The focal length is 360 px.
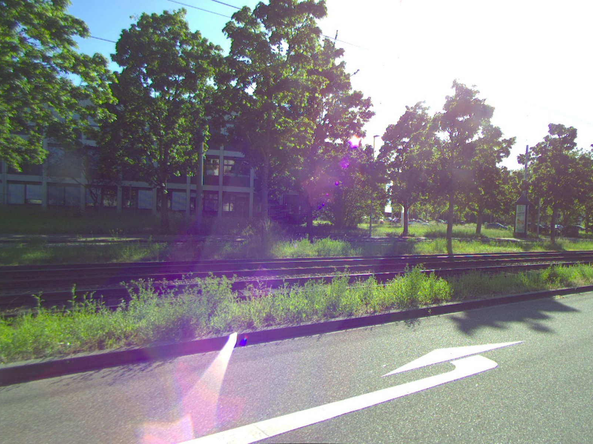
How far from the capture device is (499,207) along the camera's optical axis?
42507 mm

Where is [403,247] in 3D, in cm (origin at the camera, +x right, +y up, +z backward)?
(524, -119, -1760)

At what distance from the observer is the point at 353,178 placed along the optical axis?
33685mm

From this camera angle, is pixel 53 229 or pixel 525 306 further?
pixel 53 229

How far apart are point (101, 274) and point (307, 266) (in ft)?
18.5

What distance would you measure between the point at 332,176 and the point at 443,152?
946 cm

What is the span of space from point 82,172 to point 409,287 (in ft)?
120

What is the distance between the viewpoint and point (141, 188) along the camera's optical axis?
41327mm

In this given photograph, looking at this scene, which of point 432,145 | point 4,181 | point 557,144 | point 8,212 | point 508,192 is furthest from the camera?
point 508,192

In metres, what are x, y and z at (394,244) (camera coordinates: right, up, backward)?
(4.76, -1.05, -17.55)

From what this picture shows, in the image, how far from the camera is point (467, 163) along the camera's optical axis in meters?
23.3

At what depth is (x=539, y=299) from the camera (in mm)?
7161

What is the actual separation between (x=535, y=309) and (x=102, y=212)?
34.7m

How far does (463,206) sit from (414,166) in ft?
80.5

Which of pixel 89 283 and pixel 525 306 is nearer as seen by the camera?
pixel 525 306

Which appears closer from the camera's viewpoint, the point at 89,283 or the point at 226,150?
the point at 89,283

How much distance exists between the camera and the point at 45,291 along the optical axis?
6910mm

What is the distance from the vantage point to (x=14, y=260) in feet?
33.7

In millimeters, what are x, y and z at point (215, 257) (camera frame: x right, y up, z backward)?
(-2716, -1162, -12360)

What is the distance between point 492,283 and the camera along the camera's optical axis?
25.7 feet

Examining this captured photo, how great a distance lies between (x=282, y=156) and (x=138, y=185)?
2187 cm

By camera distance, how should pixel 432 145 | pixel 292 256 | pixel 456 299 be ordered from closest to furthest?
pixel 456 299
pixel 292 256
pixel 432 145

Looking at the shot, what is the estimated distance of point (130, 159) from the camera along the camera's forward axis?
26.5 meters
